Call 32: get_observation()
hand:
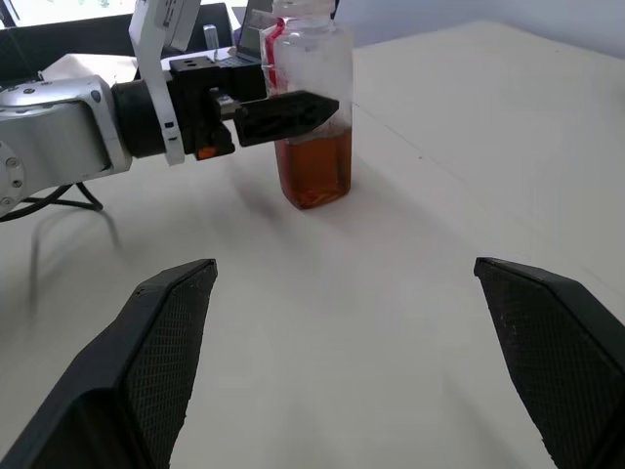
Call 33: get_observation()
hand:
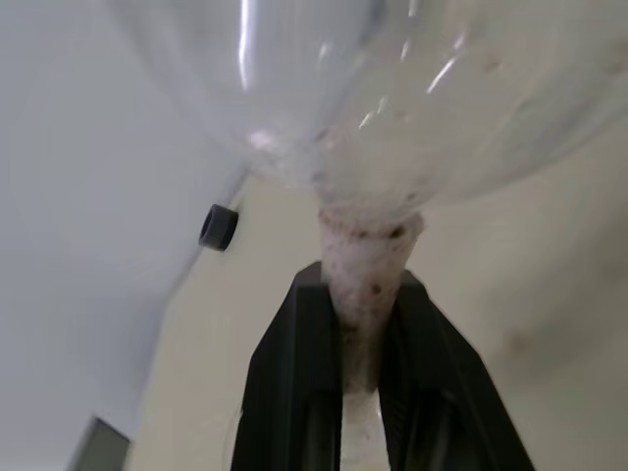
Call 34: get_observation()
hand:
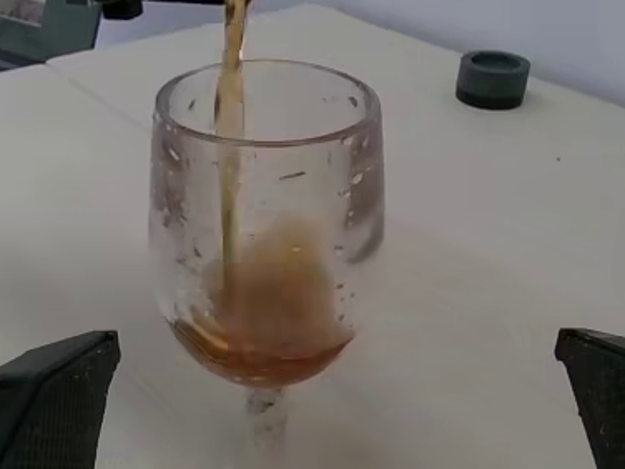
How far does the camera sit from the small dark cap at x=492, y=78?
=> approx. 25.2 inches
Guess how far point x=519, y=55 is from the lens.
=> approx. 26.6 inches
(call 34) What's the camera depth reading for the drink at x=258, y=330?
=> approx. 7.3 inches
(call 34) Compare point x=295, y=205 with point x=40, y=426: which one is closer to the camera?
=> point x=40, y=426
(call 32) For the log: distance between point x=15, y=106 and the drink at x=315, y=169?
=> approx. 7.4 inches
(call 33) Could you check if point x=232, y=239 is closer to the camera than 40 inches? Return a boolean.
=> true
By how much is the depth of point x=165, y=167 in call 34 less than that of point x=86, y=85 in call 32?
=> 2.1 inches
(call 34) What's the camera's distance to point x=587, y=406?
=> approx. 3.8 inches
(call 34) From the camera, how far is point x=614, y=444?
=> approx. 3.5 inches
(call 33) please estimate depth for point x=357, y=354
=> approx. 2.8 inches
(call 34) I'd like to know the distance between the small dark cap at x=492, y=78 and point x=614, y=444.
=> approx. 23.3 inches
